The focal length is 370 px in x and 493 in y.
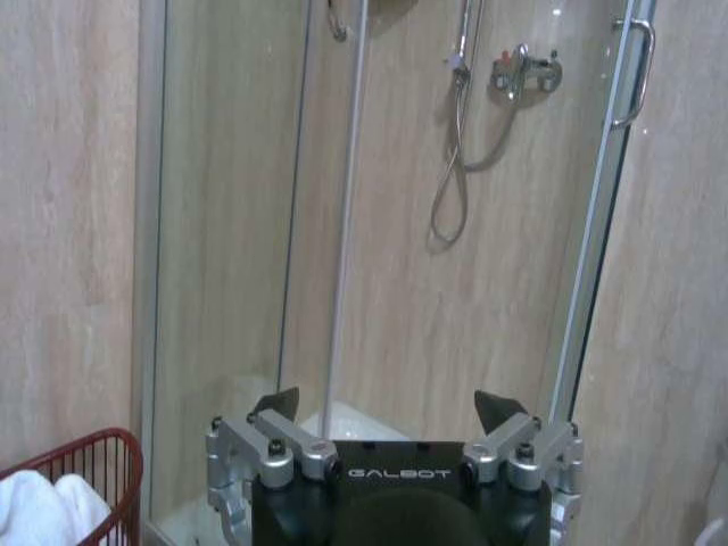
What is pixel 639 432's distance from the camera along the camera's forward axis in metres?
1.108

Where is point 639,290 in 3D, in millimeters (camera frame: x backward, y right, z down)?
(-1086, 798, 28)

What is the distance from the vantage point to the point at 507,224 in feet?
4.063

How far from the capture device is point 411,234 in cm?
139.0

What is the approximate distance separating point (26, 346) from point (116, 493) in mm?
285

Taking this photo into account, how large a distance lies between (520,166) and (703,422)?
750mm

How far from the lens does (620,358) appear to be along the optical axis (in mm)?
1119

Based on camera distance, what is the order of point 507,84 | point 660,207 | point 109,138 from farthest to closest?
point 507,84, point 660,207, point 109,138

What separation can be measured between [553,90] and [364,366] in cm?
99.5

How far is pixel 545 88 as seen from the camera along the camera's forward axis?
1162mm

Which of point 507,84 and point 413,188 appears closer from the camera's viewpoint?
point 507,84

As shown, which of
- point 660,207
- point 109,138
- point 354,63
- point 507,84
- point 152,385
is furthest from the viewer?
point 507,84

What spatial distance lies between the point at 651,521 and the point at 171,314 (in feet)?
4.625

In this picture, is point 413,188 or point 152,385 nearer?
point 152,385

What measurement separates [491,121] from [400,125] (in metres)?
0.328

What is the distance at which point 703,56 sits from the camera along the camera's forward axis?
0.989 m

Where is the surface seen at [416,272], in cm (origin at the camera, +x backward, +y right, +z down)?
(-138.7, 17.8, -1.5)

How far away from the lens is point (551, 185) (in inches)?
46.24

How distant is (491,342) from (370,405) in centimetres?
52.9

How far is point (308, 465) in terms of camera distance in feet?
0.446

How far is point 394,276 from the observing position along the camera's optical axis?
1429 millimetres

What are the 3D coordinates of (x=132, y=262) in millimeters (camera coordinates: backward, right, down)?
(-759, -489, -24)
